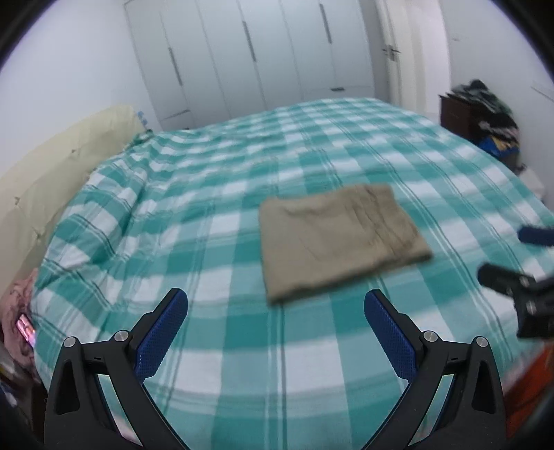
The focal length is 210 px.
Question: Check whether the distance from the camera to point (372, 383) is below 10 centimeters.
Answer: no

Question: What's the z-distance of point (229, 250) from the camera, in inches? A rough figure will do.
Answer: 17 inches

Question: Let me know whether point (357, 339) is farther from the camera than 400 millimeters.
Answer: no

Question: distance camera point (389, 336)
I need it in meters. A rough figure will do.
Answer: 0.08 meters

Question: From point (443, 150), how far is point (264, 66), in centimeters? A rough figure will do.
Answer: 181 centimeters

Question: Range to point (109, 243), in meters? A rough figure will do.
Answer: 0.50 meters

